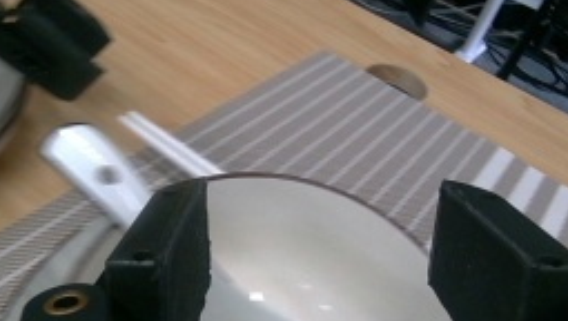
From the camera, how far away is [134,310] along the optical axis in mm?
68

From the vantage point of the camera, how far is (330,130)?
0.315 m

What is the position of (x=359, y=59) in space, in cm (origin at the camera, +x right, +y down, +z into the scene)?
(6.0, -7.9, 39.0)

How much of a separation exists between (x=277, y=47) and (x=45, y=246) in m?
0.230

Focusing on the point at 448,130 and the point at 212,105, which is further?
the point at 448,130

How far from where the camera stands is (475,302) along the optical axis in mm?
83

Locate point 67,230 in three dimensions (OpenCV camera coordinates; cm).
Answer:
(-10.0, 3.3, 22.1)

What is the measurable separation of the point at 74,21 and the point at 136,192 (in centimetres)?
12.4

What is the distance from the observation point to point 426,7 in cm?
161.0

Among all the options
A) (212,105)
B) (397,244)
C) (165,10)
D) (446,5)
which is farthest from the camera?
(446,5)

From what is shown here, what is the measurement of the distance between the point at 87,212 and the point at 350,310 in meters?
0.137

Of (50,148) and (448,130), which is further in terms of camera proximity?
(448,130)

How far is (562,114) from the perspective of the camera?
0.389 metres

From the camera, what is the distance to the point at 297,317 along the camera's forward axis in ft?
0.549

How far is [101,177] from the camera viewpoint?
140 millimetres

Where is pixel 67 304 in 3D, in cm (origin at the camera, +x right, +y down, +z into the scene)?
(-3.0, 2.0, 6.5)

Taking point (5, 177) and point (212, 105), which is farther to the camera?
point (212, 105)

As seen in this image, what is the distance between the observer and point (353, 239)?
0.542 feet

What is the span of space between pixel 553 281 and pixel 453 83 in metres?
0.344

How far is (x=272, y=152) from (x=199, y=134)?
0.146 feet

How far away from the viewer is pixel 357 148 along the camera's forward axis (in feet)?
1.005

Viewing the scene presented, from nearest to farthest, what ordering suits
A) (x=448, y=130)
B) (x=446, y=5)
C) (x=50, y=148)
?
(x=50, y=148) < (x=448, y=130) < (x=446, y=5)

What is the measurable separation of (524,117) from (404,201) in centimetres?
16.0
